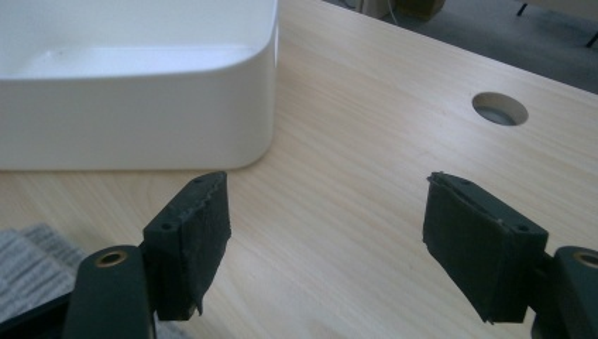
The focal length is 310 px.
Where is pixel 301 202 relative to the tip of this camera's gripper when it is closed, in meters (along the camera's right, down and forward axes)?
(-0.007, 0.017, 0.109)

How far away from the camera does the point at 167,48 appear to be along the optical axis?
35.3cm

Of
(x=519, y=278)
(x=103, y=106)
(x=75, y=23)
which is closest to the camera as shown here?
(x=519, y=278)

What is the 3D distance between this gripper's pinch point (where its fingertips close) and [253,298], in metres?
0.101

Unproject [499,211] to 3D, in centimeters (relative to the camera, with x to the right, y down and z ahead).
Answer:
(4.7, 1.0, 7.1)

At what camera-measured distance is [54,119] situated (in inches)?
7.77

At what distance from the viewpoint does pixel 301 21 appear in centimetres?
39.8

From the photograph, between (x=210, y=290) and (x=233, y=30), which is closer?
(x=210, y=290)

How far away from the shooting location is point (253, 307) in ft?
0.575

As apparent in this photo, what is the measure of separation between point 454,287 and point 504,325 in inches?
1.17

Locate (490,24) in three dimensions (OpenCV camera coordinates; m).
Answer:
(1.136, -0.857, 1.803)

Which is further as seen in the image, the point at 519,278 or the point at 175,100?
the point at 175,100

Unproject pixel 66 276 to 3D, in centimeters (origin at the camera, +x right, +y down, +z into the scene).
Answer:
(-11.3, 5.2, 14.9)

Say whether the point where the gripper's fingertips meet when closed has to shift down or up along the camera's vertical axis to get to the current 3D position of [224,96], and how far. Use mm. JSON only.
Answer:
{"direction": "up", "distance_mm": 51}

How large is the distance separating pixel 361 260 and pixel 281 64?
0.230m

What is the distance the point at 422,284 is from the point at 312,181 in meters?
0.101

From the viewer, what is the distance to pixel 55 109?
192mm

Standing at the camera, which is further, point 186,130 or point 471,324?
point 186,130

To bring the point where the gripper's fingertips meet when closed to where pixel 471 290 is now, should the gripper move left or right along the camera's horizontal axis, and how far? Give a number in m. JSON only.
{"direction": "right", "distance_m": 0.034}

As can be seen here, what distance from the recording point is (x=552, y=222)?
21.2cm

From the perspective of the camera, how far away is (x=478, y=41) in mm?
1678

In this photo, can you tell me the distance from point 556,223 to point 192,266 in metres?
0.247

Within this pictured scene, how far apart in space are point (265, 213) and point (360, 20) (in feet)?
1.027

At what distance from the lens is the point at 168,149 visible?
21.8cm

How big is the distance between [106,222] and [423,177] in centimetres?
23.3

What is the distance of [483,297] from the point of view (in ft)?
0.234

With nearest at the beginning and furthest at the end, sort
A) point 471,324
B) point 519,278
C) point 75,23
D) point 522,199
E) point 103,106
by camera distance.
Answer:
point 519,278
point 471,324
point 103,106
point 522,199
point 75,23
